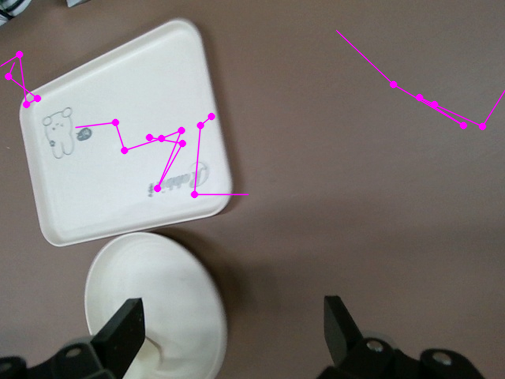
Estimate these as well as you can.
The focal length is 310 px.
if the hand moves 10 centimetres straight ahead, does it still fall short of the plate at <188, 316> Yep
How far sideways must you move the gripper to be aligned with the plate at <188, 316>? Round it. Left: 6 centimetres
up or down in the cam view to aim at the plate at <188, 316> Down
